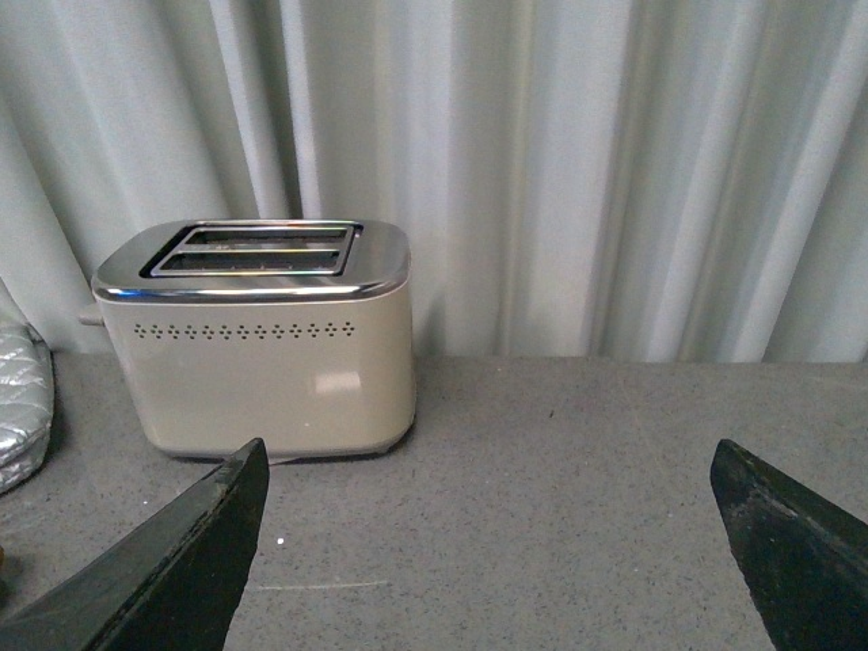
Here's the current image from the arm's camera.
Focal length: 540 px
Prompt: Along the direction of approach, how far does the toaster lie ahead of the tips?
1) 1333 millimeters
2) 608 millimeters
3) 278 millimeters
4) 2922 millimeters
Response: 3

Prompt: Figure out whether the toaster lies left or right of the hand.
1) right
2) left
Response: 2

